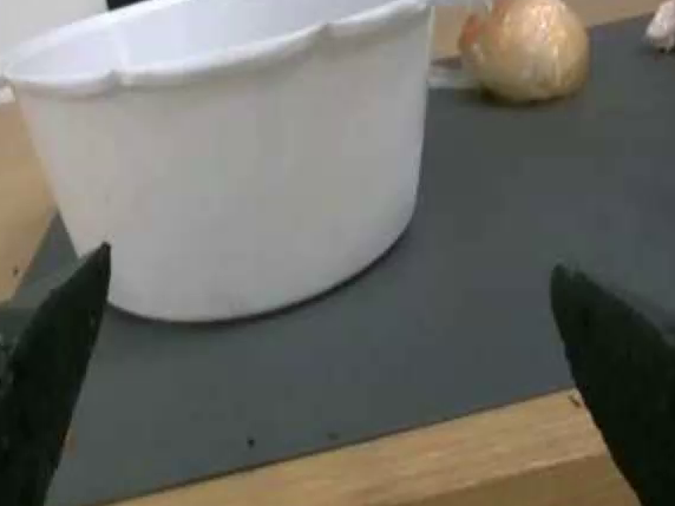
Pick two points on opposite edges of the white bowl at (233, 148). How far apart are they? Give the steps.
Real size: about 16.9 cm
Edge pixels: (56, 200), (424, 93)
Size in pixels = sqrt((424 - 56)^2 + (200 - 93)^2) = 383 px
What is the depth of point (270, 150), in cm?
21.6
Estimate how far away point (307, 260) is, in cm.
24.4
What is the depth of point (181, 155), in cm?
21.3
